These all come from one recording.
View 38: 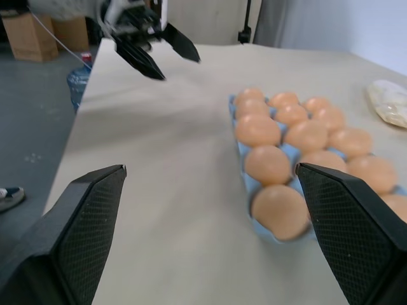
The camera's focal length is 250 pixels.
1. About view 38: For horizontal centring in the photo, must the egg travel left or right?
left
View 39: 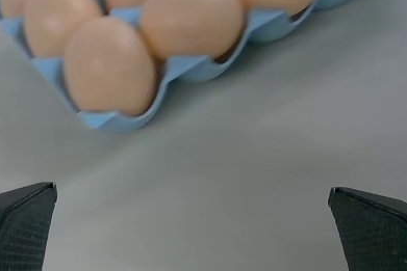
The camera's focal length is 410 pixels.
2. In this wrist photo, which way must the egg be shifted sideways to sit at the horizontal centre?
right
